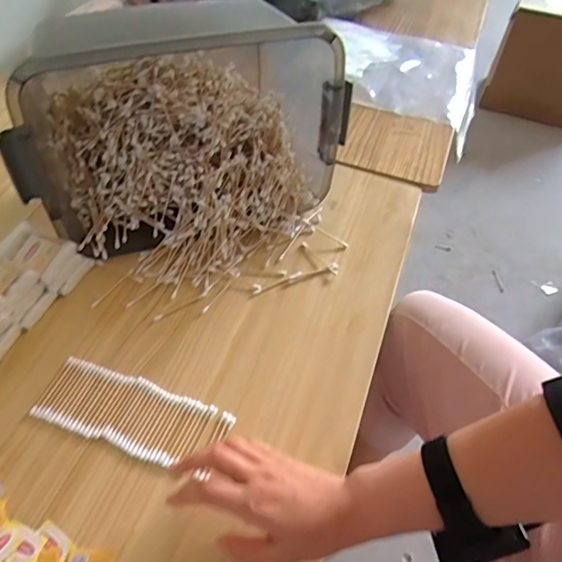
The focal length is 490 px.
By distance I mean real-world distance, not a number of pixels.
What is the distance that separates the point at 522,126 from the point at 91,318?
6.134 ft

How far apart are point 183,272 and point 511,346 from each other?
15.59 inches

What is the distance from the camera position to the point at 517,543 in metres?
0.382

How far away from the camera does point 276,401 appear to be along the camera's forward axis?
55.1cm

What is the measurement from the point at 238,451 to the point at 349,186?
0.463 meters

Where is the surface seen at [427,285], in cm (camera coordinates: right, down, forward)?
(39.6, 1.4, 134.3)

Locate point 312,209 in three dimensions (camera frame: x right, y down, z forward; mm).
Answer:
(45, -102, 711)

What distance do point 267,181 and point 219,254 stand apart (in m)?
0.128

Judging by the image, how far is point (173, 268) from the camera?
2.046 ft

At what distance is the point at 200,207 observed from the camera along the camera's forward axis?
64.4 centimetres

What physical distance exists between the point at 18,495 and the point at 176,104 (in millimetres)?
466

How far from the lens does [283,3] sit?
105.5 cm

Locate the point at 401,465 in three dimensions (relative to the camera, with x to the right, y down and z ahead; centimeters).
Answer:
(9.5, 14.5, 39.0)

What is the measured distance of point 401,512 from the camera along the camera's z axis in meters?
0.379

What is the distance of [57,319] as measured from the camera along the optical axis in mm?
579

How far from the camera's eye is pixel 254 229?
668mm

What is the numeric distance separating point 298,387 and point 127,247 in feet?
0.934

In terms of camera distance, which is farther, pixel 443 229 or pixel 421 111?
pixel 443 229

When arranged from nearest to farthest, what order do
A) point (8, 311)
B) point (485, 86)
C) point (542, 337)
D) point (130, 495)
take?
point (130, 495) → point (8, 311) → point (542, 337) → point (485, 86)

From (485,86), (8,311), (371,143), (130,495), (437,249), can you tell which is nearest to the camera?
(130,495)

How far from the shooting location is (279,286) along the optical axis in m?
0.627

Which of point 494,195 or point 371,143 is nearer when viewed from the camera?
point 371,143

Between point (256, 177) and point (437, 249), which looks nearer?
point (256, 177)
